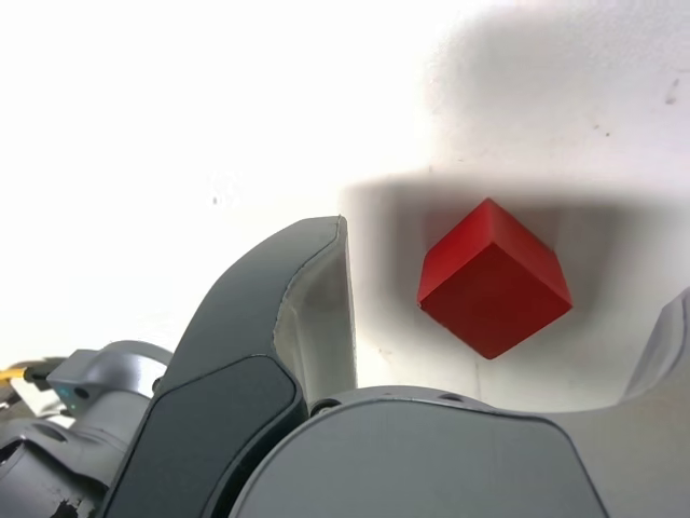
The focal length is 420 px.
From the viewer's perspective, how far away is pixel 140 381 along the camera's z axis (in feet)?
0.904

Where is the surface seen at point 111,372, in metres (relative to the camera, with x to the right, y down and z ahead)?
(-0.153, 0.075, 0.278)

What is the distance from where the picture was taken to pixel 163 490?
0.058 meters

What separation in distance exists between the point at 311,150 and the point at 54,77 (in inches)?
5.05

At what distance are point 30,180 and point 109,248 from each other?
5.5cm

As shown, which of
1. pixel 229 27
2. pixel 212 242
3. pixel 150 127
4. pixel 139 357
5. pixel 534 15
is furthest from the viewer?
pixel 139 357

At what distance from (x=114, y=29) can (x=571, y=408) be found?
0.937 feet

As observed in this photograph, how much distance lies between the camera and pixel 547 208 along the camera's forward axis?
17.2cm

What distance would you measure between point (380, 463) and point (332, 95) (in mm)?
148

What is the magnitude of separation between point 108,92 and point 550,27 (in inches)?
7.32

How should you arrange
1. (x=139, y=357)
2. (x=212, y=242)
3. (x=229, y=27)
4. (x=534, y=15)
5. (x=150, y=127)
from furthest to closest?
(x=139, y=357)
(x=212, y=242)
(x=150, y=127)
(x=229, y=27)
(x=534, y=15)

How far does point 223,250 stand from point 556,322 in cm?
17.1

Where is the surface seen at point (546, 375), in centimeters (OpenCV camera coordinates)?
(10.5, 5.9, 21.6)

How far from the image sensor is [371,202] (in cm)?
19.0

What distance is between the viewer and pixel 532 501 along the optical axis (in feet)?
0.160

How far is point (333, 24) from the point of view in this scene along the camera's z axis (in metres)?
0.156

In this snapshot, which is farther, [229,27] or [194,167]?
[194,167]

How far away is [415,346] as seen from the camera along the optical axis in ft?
0.747

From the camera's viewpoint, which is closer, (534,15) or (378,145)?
(534,15)

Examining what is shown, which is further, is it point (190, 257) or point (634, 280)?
point (190, 257)

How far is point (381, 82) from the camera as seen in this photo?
0.162 meters

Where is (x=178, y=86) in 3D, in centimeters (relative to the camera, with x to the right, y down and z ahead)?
(-7.2, -7.6, 18.3)

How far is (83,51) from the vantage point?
18.6 cm
